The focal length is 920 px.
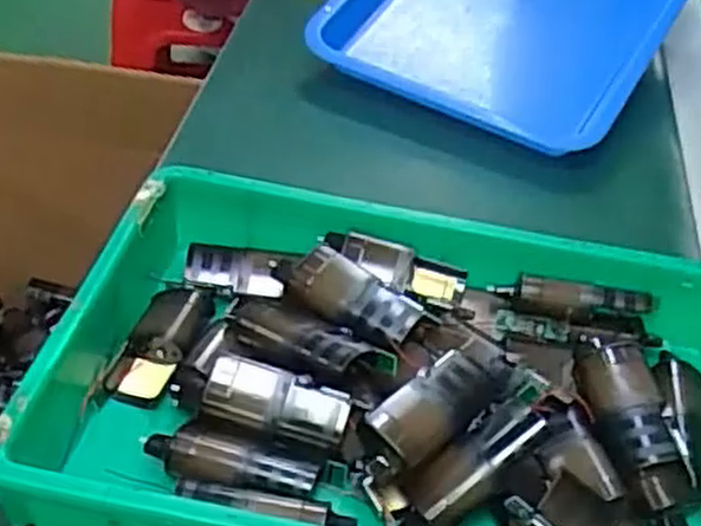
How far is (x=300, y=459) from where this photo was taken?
0.46m

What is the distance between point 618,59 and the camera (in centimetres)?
80.3

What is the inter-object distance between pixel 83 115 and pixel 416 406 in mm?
684

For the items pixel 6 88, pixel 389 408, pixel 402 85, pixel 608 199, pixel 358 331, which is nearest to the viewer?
pixel 389 408

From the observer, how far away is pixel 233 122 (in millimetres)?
834

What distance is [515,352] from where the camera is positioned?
0.52 metres

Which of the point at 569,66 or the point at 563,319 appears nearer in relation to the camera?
the point at 563,319

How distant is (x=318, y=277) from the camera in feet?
1.71

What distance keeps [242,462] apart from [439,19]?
0.53 m

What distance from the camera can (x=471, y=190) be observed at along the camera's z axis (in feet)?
2.38

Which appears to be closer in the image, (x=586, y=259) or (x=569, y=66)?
(x=586, y=259)

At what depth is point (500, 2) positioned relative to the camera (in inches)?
33.63

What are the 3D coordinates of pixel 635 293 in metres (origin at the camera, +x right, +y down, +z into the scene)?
(0.165, 0.018, 0.532)

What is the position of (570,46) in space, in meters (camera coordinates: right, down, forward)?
(0.201, -0.197, 0.854)

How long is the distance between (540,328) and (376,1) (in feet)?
1.42

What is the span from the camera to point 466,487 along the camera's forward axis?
0.44 meters

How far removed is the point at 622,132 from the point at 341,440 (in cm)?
41.4

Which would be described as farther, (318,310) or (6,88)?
(6,88)

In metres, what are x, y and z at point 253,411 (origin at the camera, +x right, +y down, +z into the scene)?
(-0.051, 0.079, 0.481)

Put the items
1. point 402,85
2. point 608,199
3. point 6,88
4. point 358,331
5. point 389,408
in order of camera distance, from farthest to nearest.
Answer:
point 6,88
point 402,85
point 608,199
point 358,331
point 389,408

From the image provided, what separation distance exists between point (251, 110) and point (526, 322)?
382 mm

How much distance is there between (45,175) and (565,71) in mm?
581

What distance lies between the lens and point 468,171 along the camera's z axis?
28.51 inches
